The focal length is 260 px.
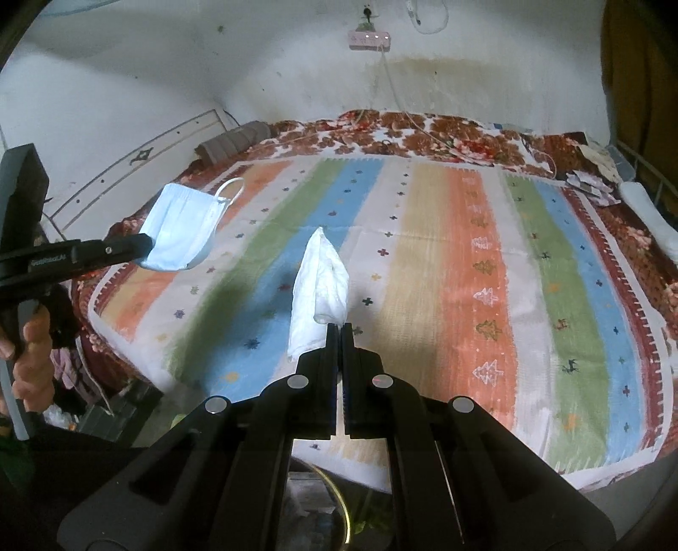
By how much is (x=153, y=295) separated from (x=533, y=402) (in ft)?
2.333

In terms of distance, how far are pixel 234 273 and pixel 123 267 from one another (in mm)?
421

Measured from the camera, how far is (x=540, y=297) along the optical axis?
1.122 feet

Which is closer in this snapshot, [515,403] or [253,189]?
[515,403]

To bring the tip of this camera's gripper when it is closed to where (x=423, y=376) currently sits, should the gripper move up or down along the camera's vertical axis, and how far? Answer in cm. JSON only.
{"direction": "down", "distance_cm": 9.9}

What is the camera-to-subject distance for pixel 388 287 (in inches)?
16.26

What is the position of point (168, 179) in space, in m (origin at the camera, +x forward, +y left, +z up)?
(1.026, 0.813, 0.429)

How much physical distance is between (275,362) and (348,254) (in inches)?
9.35

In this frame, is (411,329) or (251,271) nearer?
(411,329)

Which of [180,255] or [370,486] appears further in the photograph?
[370,486]

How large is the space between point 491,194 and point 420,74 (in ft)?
2.281

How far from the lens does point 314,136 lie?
1.053 m

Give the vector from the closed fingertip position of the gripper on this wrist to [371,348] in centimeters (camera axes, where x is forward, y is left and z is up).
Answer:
(20.6, -4.6, -7.1)

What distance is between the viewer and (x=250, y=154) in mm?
1081

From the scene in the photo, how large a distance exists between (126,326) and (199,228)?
443mm

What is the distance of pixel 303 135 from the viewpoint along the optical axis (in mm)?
1084

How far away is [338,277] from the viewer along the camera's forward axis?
141 millimetres

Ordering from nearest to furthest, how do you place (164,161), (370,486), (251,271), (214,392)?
(370,486) → (214,392) → (251,271) → (164,161)

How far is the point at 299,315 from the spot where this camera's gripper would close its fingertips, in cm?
2.5

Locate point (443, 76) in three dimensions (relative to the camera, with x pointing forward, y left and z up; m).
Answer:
(0.824, -0.457, 0.821)

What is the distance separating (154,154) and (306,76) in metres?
0.838

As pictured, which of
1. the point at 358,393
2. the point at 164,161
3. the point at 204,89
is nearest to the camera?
the point at 358,393

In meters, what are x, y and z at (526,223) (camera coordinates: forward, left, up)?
(0.488, -0.446, 0.105)

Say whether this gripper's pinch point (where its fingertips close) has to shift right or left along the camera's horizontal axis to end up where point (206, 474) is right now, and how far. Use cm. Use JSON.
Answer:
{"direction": "left", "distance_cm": 3.2}

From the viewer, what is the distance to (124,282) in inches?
20.51

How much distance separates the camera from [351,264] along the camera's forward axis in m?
0.464

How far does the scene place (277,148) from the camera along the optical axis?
1.056 metres
